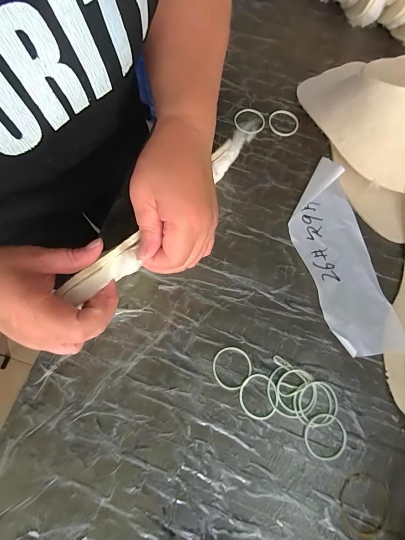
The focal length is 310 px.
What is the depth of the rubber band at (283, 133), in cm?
42.7
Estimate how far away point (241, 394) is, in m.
0.308
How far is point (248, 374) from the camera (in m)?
0.317
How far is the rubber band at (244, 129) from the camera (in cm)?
43.0
